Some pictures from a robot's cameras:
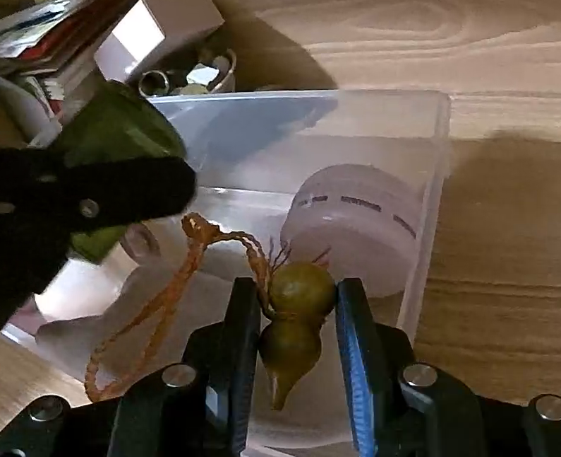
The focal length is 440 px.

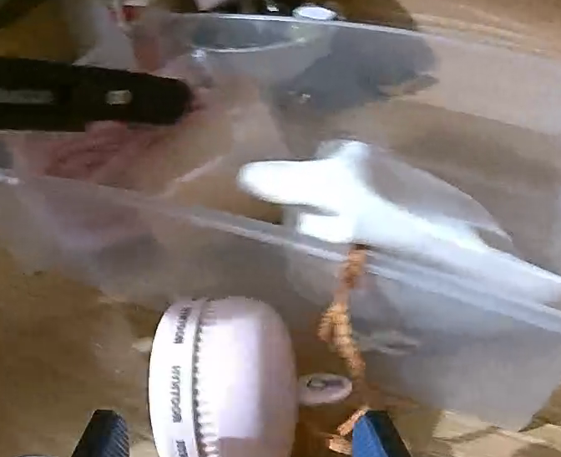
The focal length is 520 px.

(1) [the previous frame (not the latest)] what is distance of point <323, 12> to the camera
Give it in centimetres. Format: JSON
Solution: {"answer_cm": 26.8}
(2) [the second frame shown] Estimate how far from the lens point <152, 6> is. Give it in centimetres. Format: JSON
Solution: {"answer_cm": 29.0}
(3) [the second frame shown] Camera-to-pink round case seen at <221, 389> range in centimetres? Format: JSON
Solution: {"answer_cm": 11.9}
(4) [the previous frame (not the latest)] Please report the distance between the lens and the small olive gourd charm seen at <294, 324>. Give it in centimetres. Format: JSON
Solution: {"answer_cm": 10.7}
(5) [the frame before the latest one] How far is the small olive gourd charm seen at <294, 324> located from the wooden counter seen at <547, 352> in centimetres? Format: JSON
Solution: {"answer_cm": 12.4}
